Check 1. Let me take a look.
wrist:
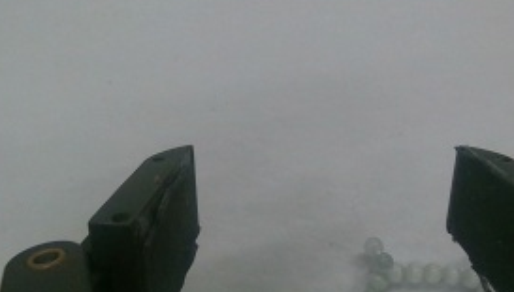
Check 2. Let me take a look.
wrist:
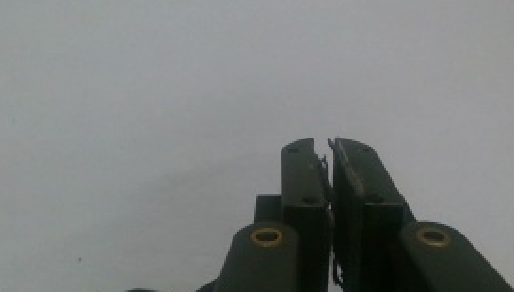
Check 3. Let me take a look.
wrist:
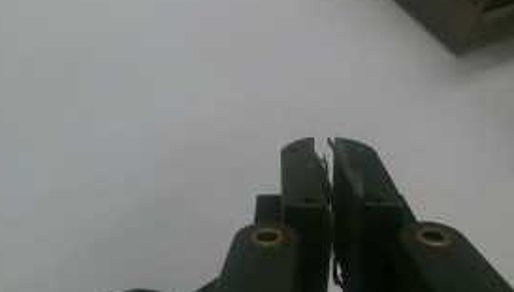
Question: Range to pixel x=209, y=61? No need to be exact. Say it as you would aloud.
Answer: twenty-five centimetres

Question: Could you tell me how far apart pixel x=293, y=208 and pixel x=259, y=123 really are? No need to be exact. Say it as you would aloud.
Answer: fourteen centimetres

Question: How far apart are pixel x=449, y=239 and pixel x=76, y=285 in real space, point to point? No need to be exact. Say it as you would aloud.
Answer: fifteen centimetres

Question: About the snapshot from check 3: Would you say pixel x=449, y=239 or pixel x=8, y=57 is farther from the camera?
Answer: pixel x=8, y=57

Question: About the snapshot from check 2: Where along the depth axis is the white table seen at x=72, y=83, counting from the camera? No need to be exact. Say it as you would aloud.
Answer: nineteen centimetres

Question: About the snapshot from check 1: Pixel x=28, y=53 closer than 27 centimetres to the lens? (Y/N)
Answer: Y

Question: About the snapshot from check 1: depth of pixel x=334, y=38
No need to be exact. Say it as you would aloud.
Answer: nineteen centimetres

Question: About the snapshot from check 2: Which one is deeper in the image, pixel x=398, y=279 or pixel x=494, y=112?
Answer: pixel x=494, y=112

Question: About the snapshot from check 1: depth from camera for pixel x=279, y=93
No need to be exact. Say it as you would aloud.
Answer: seventeen centimetres

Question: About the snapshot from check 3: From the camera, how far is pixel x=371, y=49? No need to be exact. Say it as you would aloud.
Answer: twenty-seven centimetres

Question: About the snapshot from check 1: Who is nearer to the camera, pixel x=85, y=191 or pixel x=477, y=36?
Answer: pixel x=85, y=191

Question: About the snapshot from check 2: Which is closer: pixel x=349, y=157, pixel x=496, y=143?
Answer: pixel x=349, y=157

